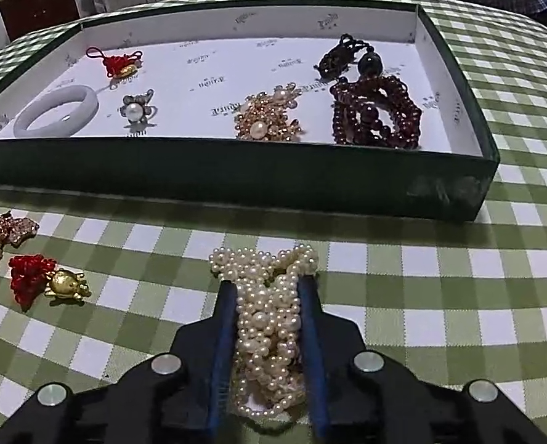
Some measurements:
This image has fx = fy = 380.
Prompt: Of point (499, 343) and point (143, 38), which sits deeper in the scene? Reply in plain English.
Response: The more distant is point (143, 38).

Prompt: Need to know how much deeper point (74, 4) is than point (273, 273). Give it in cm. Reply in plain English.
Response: 154.5 centimetres more distance.

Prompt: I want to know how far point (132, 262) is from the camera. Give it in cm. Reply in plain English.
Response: 15.0 centimetres.

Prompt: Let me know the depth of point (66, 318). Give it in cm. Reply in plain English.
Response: Roughly 13.2 centimetres from the viewpoint.

